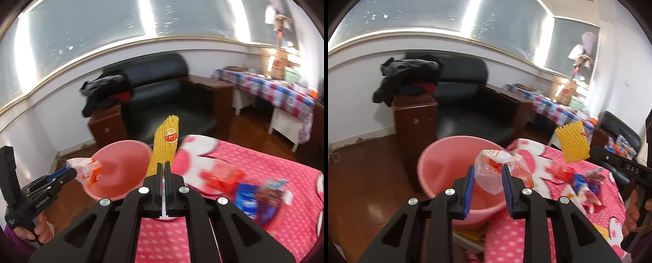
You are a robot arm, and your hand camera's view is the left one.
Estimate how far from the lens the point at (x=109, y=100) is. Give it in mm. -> 701 millimeters
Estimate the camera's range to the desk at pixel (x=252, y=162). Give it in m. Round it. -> 0.26 meters
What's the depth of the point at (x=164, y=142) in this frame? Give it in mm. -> 150 millimeters
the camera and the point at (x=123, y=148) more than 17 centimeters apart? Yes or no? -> yes
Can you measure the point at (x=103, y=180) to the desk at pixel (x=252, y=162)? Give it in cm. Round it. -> 47 centimeters
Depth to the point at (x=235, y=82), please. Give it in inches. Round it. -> 46 inches
